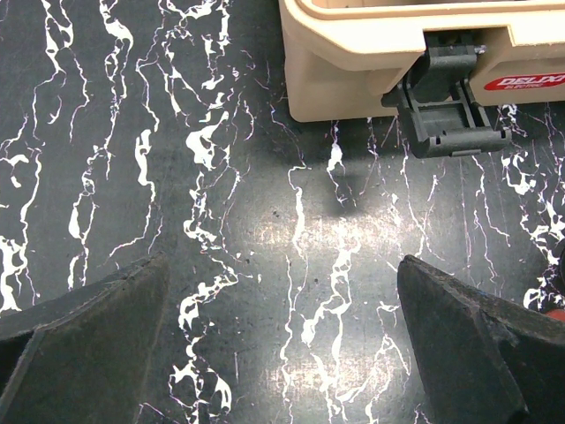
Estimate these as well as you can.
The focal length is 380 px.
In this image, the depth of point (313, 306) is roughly 34.0 centimetres.
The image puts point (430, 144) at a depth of 20.5 centimetres.
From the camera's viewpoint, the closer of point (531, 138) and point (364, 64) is point (364, 64).
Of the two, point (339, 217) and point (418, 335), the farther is point (339, 217).
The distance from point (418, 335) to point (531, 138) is 35.0 centimetres.
